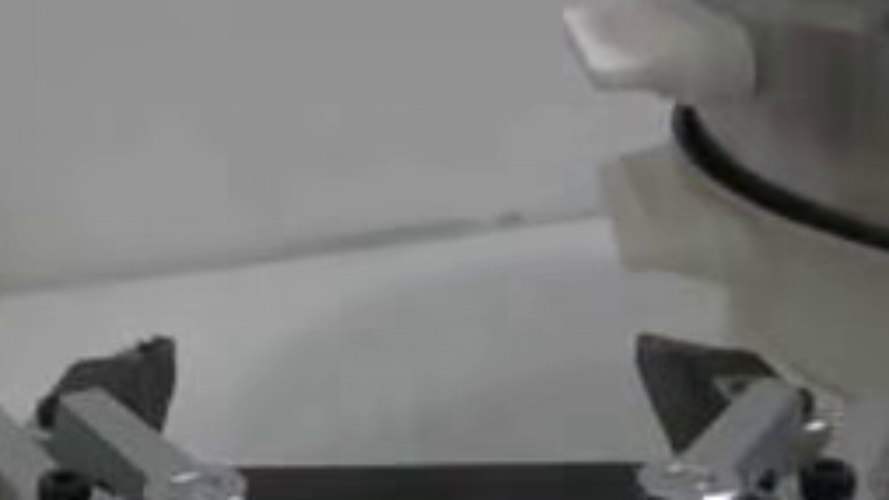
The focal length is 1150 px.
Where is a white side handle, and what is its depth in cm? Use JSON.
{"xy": [656, 43], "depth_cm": 32.6}
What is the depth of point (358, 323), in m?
0.619
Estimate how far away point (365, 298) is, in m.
0.645
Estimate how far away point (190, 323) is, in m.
0.648
